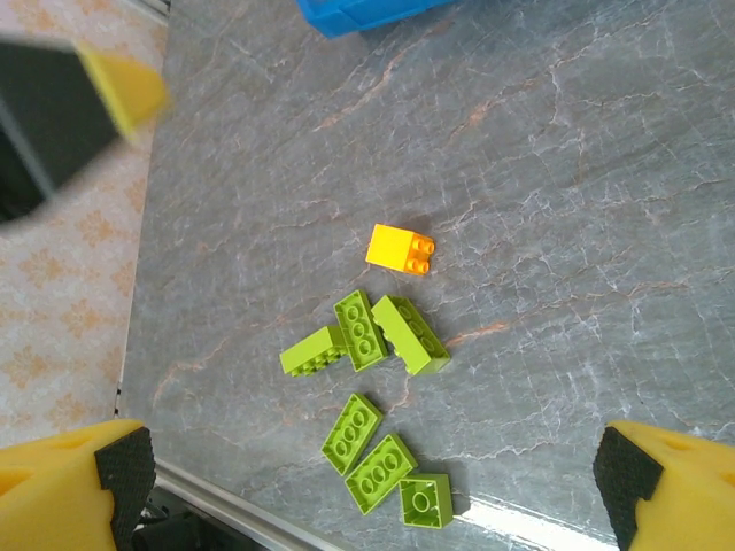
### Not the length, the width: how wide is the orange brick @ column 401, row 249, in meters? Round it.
0.03 meters

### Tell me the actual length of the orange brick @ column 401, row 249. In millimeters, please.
50 millimeters

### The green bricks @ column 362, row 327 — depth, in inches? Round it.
15 inches

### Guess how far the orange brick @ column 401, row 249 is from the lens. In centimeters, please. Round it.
35 centimeters

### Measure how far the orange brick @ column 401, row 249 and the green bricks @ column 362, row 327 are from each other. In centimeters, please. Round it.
8 centimeters

